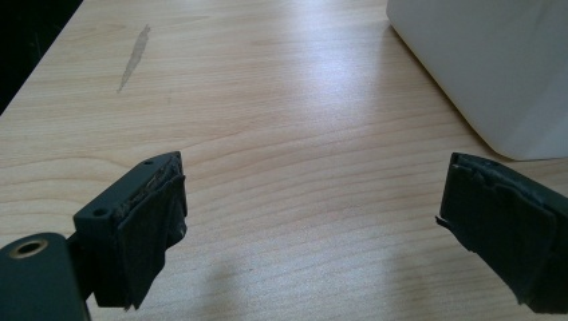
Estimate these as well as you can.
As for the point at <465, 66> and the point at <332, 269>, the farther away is the point at <465, 66>.
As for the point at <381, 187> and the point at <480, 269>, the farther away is the point at <381, 187>.
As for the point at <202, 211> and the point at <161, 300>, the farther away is the point at <202, 211>.
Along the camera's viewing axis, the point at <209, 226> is 0.127 m out.
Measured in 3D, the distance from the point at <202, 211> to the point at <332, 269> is 0.062 m.
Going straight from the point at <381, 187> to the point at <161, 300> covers 0.103 m.
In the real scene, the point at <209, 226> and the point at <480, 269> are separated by 0.109 m, point to point.
